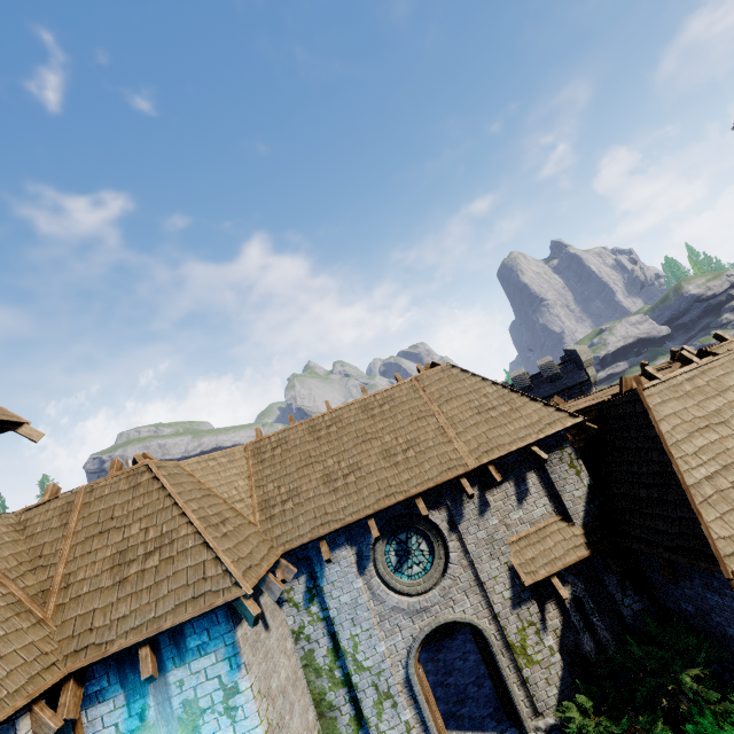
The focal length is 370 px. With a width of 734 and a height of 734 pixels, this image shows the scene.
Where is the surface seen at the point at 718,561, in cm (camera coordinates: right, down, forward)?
(639, 353, 667)

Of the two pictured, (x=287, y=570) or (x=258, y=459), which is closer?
(x=287, y=570)

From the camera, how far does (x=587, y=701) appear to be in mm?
8016

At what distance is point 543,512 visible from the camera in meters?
10.0

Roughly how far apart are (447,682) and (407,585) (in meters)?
4.81

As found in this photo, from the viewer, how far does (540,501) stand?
1009 centimetres

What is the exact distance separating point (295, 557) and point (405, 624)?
3.20 meters

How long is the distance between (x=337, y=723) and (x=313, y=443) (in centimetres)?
669

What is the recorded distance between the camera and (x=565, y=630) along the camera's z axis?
9297mm

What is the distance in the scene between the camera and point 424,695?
8844 millimetres

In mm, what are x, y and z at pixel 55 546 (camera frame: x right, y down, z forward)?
(-6400, 3689, 7543)

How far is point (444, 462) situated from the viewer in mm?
10047

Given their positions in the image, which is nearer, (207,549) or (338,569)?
(207,549)

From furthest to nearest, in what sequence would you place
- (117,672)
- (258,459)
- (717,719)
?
(258,459)
(717,719)
(117,672)

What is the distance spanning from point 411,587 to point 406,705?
8.00 feet

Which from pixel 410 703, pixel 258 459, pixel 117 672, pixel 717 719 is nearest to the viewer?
pixel 117 672

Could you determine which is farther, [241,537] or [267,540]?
[267,540]

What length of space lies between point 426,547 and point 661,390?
7344 mm

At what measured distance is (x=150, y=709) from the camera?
620cm

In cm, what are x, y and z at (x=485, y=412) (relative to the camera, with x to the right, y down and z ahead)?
(354, 135, 1093)

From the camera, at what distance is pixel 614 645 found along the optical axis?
9.16 meters

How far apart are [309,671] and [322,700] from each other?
684 millimetres

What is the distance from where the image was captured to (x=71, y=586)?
22.7ft
